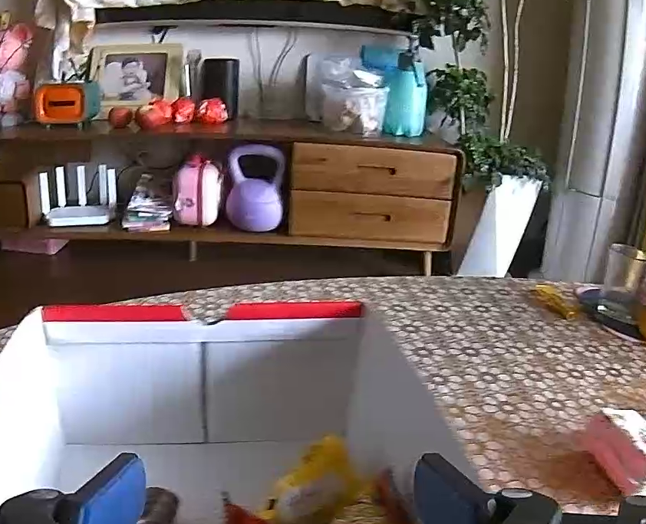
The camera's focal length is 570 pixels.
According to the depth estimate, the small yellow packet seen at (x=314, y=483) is 29 centimetres from the camera.
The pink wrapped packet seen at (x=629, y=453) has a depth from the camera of 34 centimetres.
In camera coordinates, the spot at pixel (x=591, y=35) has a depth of 153 centimetres.
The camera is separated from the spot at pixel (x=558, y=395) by 46 centimetres.
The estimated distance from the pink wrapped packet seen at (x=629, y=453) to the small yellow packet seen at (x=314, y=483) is 22 centimetres.
